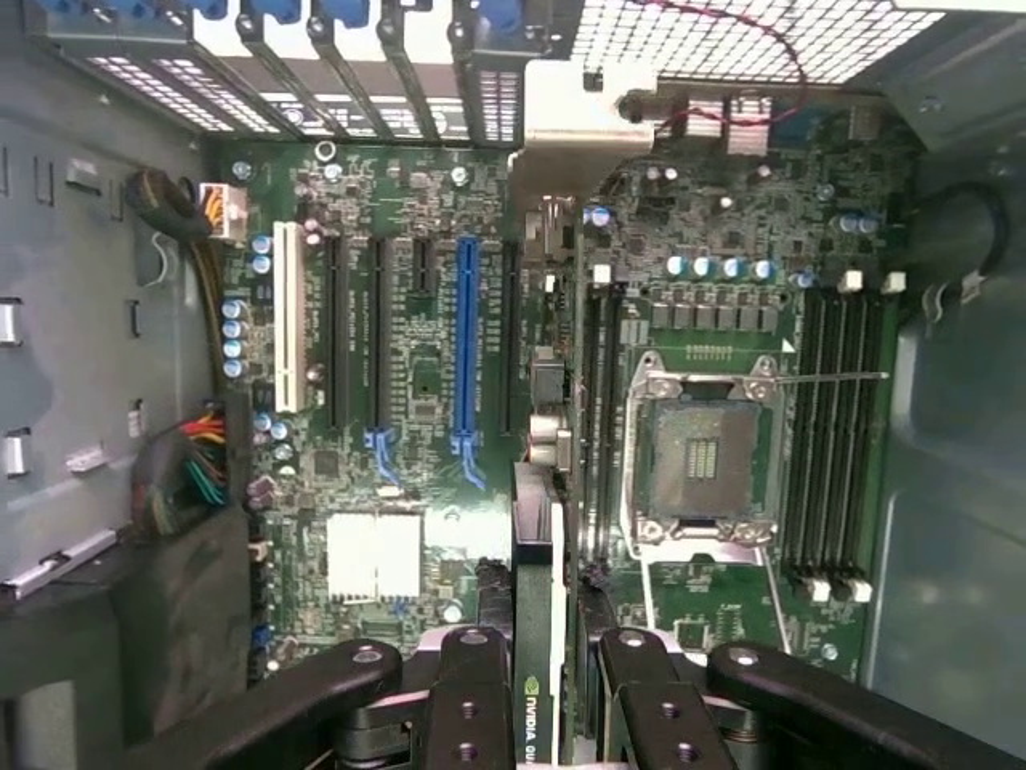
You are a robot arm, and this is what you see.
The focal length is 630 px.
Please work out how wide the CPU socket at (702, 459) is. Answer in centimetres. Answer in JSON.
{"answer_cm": 7.8}
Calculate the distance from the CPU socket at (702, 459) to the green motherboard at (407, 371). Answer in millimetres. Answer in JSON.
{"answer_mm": 149}
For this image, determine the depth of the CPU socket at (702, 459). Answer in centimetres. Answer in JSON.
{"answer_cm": 30.8}
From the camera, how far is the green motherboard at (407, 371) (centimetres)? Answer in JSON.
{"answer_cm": 30.2}
